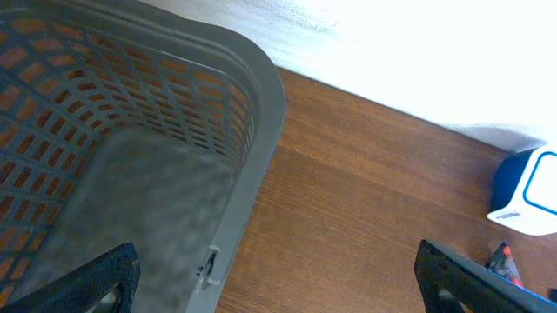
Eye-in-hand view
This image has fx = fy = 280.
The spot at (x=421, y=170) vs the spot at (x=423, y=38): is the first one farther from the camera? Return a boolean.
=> true
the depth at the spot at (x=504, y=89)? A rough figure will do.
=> 16 in
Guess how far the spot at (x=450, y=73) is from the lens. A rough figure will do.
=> 16 in
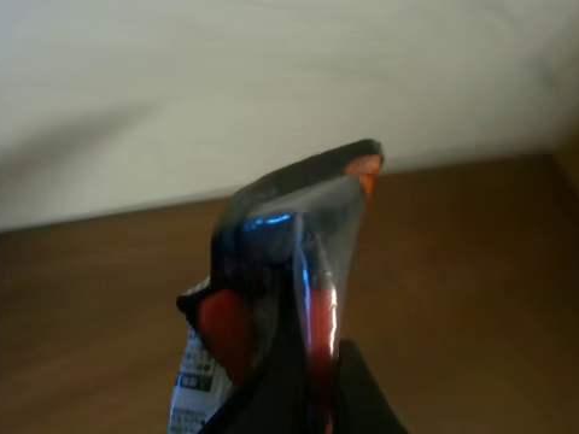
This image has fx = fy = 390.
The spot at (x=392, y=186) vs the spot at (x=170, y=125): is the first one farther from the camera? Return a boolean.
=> true
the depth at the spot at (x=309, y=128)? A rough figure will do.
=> 11 in
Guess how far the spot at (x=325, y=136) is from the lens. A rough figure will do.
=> 12 in
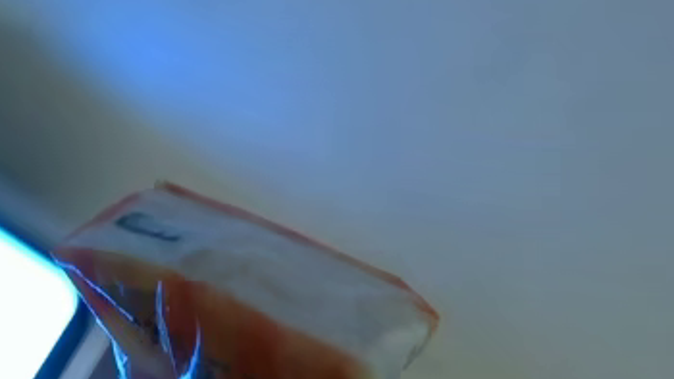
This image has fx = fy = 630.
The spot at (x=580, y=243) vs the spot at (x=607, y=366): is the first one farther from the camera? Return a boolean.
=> false
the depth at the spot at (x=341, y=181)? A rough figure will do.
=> 8 in
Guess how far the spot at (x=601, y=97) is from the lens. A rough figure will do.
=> 7 in
